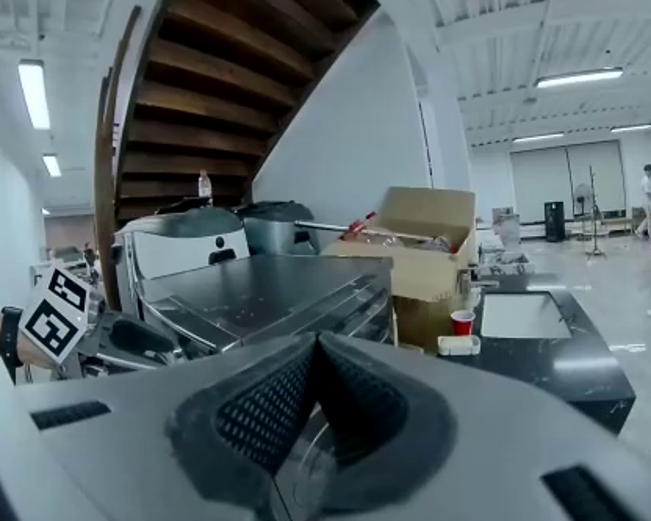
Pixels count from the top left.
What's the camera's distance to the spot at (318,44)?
1.216 meters
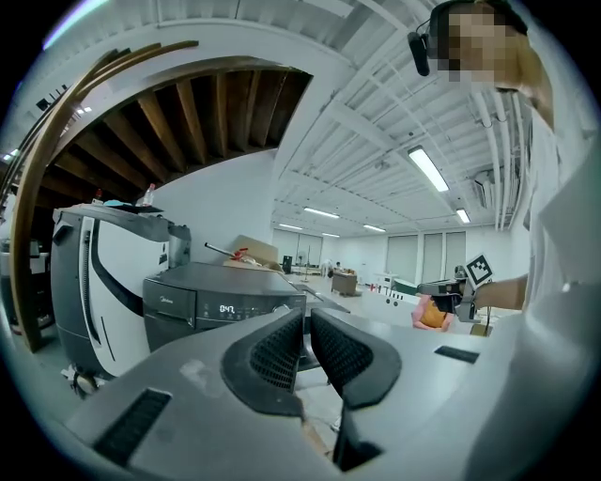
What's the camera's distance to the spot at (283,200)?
4.288 meters
